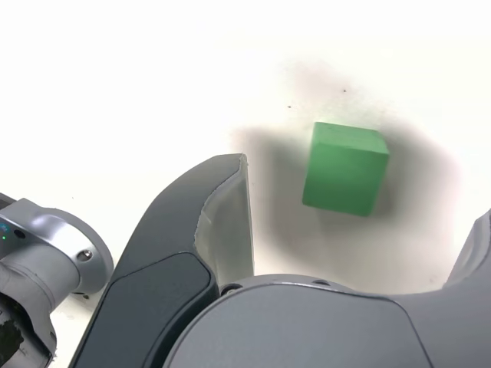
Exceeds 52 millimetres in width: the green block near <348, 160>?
No

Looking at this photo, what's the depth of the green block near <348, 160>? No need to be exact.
16 centimetres

